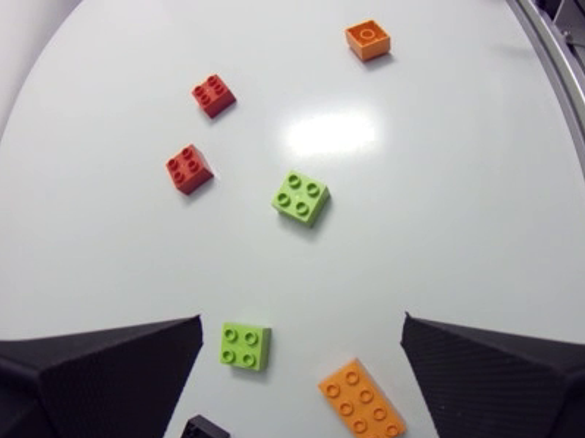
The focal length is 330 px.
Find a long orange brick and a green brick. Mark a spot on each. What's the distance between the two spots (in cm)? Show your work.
Long orange brick: pixel (361, 403), depth ≈ 20.0 cm
Green brick: pixel (245, 344), depth ≈ 22.7 cm
Difference across the image ≈ 8.7 cm
Depth difference = 22.7 - 20.0 = 2.7 cm
Total distance = √(difference across the image² + depth difference²) = √(8.7² + 2.7²) = 9.1 cm
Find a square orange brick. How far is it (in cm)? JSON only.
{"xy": [368, 38], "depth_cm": 26.2}
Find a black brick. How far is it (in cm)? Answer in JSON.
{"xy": [203, 437], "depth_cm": 21.9}
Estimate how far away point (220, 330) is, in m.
0.254
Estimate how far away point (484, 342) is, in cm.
6.3
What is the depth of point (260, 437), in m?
0.228
